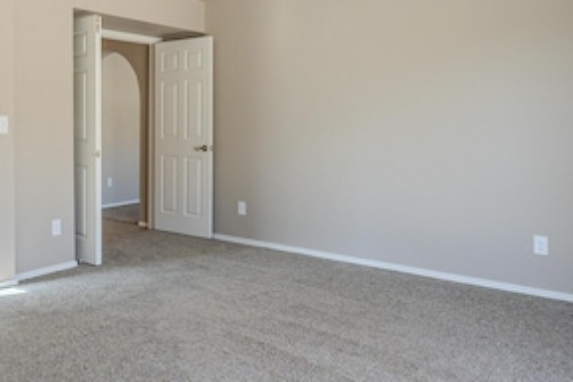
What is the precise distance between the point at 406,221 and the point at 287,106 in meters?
1.41

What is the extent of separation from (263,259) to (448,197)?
1554mm

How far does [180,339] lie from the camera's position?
3.38 meters

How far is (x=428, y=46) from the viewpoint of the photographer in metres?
4.97

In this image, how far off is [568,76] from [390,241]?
1765mm

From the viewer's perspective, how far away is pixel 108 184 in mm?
8005

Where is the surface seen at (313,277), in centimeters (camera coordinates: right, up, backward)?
(17, -65, -489)

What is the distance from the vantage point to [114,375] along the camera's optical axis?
286 centimetres

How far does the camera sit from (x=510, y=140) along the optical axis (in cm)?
481

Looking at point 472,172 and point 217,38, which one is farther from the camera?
point 217,38

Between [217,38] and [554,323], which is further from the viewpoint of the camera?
[217,38]

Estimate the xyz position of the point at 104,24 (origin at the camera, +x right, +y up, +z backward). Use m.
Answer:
(-1.69, 1.55, -5.27)

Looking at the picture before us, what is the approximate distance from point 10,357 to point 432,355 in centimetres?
219

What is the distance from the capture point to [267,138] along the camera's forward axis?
18.7ft

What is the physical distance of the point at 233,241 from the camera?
5.96 meters

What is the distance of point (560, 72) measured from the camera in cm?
462

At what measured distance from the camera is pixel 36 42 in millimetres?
4183

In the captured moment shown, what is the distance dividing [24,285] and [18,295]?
0.82 ft

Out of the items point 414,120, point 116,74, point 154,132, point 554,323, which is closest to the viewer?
point 554,323

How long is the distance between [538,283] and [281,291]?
183cm

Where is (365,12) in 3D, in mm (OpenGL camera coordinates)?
(637, 1506, -5159)

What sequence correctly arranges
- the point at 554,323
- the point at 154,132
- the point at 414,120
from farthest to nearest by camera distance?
1. the point at 154,132
2. the point at 414,120
3. the point at 554,323

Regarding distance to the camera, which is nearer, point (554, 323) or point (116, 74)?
point (554, 323)
